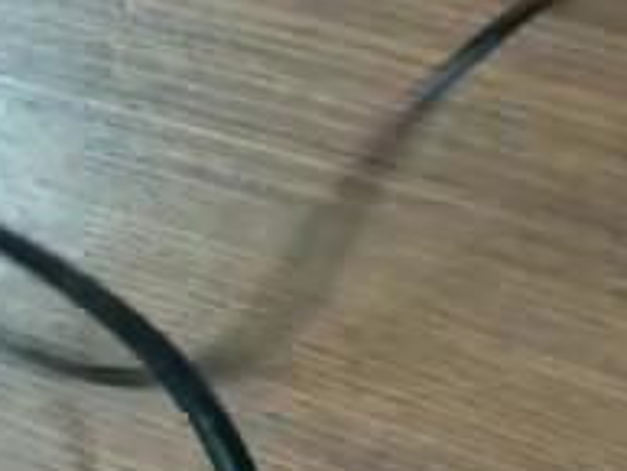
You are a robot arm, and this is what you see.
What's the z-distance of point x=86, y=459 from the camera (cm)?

Somewhere near 21.9 centimeters.

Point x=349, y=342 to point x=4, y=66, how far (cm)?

Around 9.9 centimeters.

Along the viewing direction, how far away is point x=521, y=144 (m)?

Roughly 0.217 meters.

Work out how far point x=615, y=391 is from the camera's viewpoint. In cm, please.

The depth is 20.7 centimeters.

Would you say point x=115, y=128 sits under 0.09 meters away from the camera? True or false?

false

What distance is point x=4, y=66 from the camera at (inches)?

Estimated at 9.3 inches.

